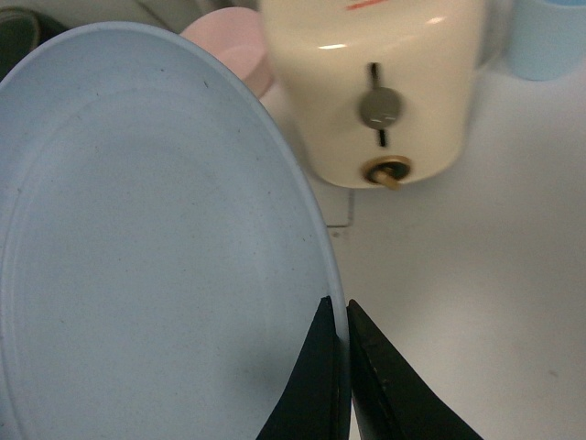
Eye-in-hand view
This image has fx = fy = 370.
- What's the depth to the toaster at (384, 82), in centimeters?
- 19.7cm, roughly.
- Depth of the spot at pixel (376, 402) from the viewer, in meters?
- 0.070m, roughly.
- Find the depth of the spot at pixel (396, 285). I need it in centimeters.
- The spot at pixel (396, 285) sits about 28.2cm away.
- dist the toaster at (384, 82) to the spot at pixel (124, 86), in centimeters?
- ~12.9cm
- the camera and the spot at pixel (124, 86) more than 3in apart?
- yes
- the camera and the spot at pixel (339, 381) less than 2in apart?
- no
